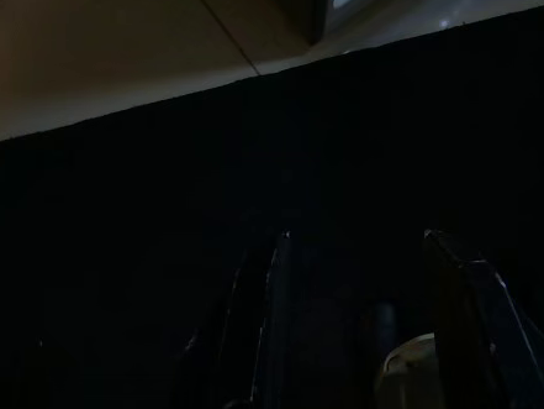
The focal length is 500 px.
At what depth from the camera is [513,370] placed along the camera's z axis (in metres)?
0.07

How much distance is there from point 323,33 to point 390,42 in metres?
0.09

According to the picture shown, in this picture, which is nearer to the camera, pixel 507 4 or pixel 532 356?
pixel 532 356

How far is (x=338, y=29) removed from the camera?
631 millimetres

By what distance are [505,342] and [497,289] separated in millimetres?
12

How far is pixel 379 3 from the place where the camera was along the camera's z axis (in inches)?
24.80

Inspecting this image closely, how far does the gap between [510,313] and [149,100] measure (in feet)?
2.02

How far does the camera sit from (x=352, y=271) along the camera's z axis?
0.60 metres

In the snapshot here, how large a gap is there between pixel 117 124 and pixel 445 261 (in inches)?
23.93

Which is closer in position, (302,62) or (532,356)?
(532,356)

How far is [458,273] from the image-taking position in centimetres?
8.2

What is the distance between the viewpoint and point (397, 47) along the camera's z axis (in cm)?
62.6

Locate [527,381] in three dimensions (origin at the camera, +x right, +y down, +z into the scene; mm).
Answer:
(34, 24, 63)

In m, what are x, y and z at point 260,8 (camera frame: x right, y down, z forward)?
(-0.014, -0.257, 0.635)

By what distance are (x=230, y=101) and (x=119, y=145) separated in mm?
151

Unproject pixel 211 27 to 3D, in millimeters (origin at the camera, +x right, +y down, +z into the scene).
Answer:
(-78, -231, 644)

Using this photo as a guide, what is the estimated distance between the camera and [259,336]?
0.244 feet

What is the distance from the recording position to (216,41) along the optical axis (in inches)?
25.32

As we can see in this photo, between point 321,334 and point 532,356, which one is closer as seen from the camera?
point 532,356

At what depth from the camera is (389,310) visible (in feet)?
1.93
